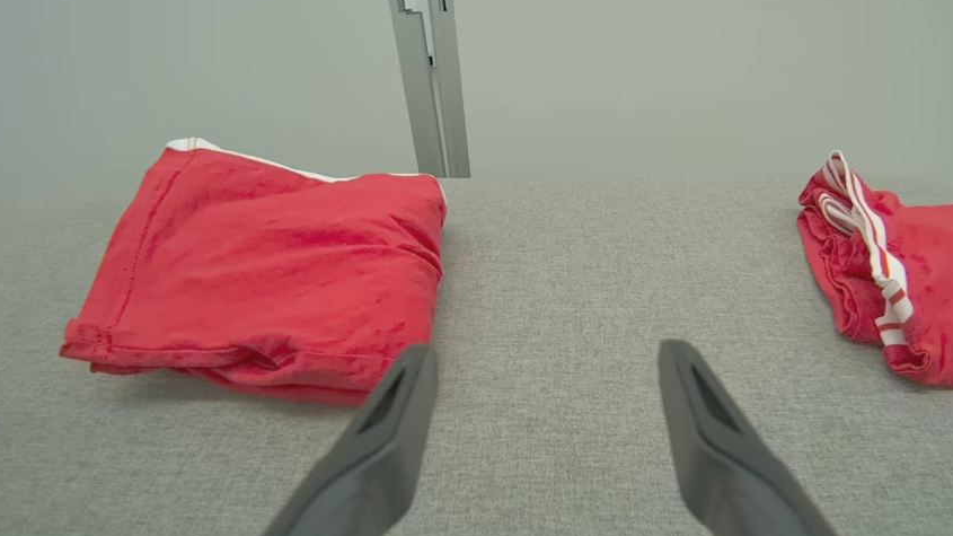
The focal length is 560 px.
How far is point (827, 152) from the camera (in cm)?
75.3
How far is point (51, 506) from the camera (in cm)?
21.9
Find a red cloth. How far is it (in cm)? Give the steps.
Pixel: (263, 290)
Edge pixels: (107, 249), (434, 300)
Span in the image = √((434 − 107)² + (300 − 249)²) = 331 px
Actual span ≈ 16.7 cm
Depth = focal length × actual span / span in the image = 560 × 16.7 / 331 = 28.3 cm
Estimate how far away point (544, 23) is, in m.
0.691
